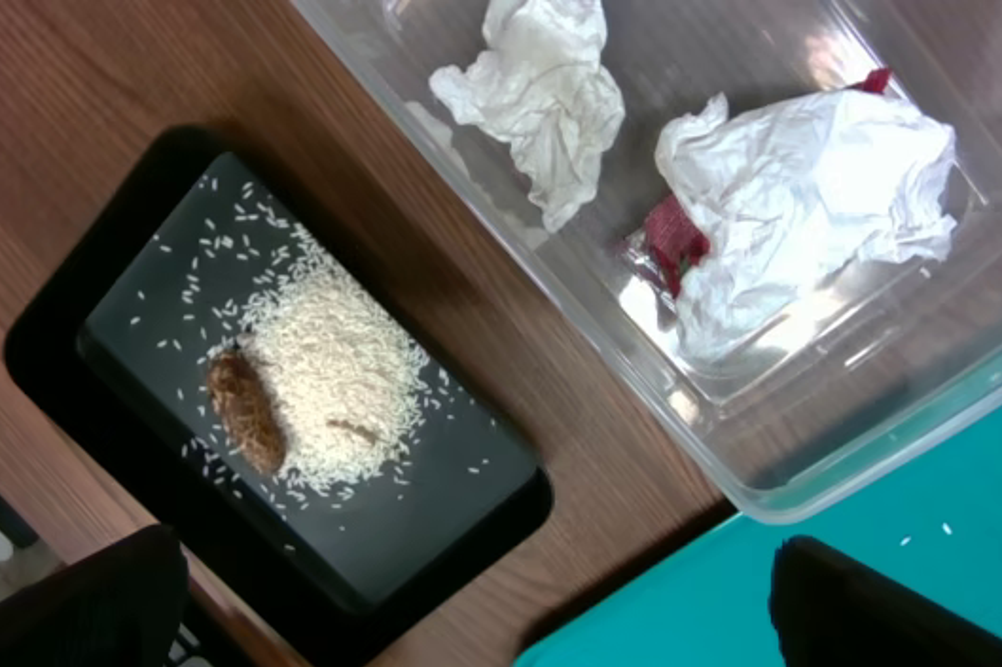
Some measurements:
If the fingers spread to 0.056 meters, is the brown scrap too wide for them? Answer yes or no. No.
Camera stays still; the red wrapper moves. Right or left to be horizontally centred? left
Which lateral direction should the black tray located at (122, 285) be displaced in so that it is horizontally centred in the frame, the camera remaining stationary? right
